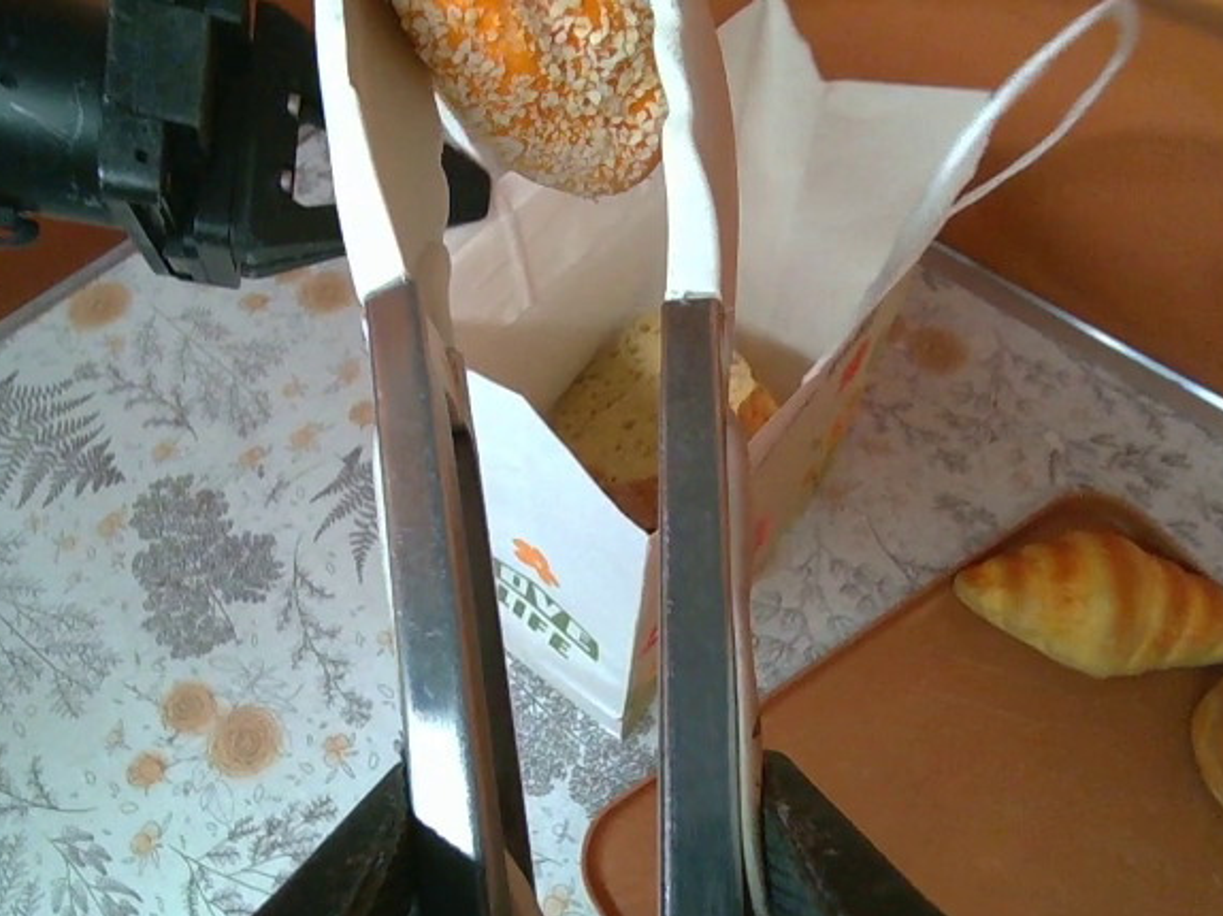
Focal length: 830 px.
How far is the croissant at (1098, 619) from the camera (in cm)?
44.5
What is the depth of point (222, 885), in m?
0.422
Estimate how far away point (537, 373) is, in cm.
34.8
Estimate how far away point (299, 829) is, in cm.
43.3
